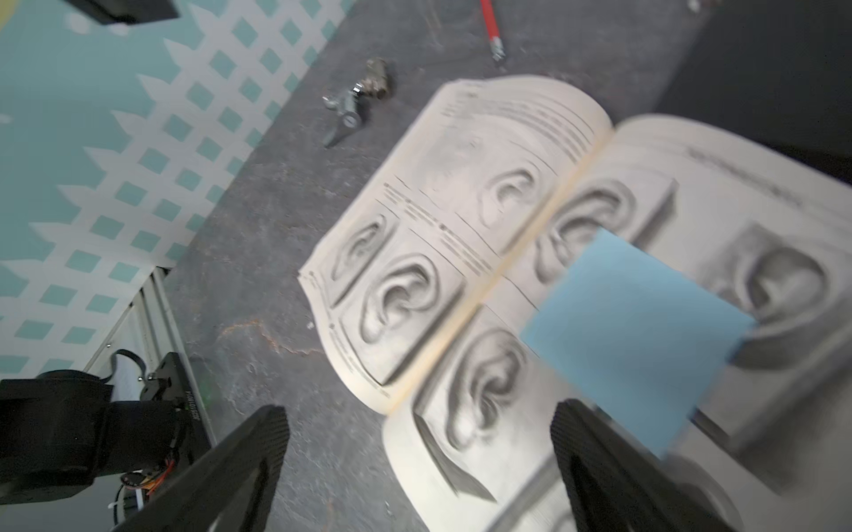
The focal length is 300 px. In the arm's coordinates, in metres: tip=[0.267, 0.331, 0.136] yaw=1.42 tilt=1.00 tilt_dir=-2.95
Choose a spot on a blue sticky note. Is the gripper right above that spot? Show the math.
Blue sticky note: pixel (631, 331)
Going straight down, the gripper lands at: (498, 422)
Gap right in the picture ~ 0.077 m
Gap up in the picture ~ 0.043 m
Picture right, in the arm's axes = (cos(yaw), sin(yaw)) = (cos(1.42), sin(1.42)) = (0.150, 0.989)
Picture up, in the arm's axes = (-sin(yaw), cos(yaw)) = (-0.989, 0.150)
Move = gap right * picture right + gap up * picture up = 0.077 * (0.150, 0.989) + 0.043 * (-0.989, 0.150) = (-0.031, 0.083) m
Target = tip + move = (0.267, 0.331) + (-0.031, 0.083) = (0.236, 0.414) m
Distance to move = sqrt((-0.031)**2 + 0.083**2) = 0.089 m
Lined up (within 0.02 m)? 0.089 >= 0.02, so no
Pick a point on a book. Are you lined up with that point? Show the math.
Book: pixel (510, 170)
Going straight down, the gripper lands at: (498, 422)
Gap right in the picture ~ 0.028 m
Gap up in the picture ~ 0.153 m
Picture right, in the arm's axes = (cos(yaw), sin(yaw)) = (cos(1.42), sin(1.42)) = (0.150, 0.989)
Picture up, in the arm's axes = (-sin(yaw), cos(yaw)) = (-0.989, 0.150)
Move = gap right * picture right + gap up * picture up = 0.028 * (0.150, 0.989) + 0.153 * (-0.989, 0.150) = (-0.147, 0.051) m
Target = tip + move = (0.267, 0.331) + (-0.147, 0.051) = (0.120, 0.382) m
Distance to move = sqrt((-0.147)**2 + 0.051**2) = 0.156 m
Lined up (within 0.02 m)? 0.156 >= 0.02, so no
